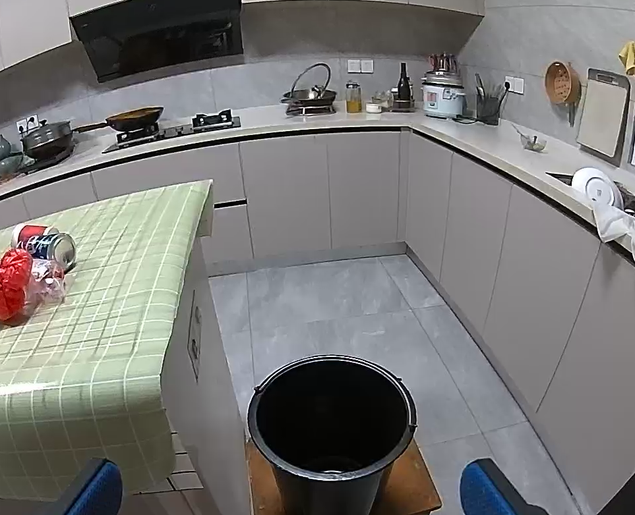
Operator: Distance from pixel (388,496) to pixel (208,175)?
A) 7.908 m
B) 3.691 m
C) 0.804 m
D) 1.723 m
Robot: D
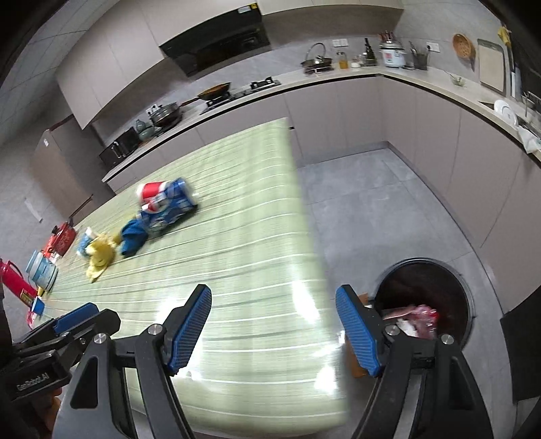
Operator: Distance from pixel (266,72) to pixel (193,83)?
A) 1.187 m
B) 0.758 m
C) 0.484 m
D) 0.309 m
Robot: B
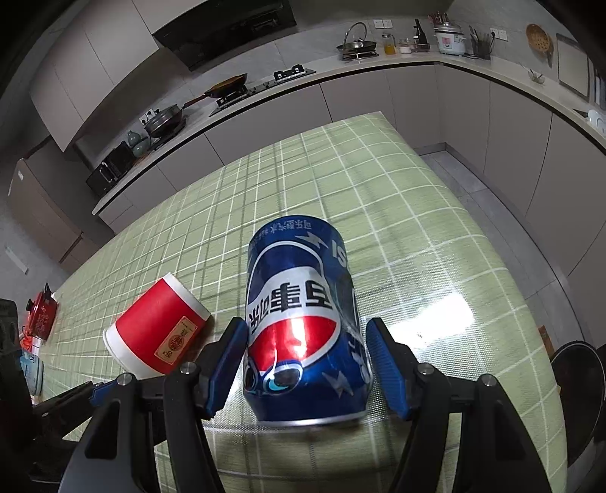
Operator: Distance from pixel (113,206) to pixel (379,142)?
A) 1.245 m
B) 2.135 m
C) 0.726 m
Robot: B
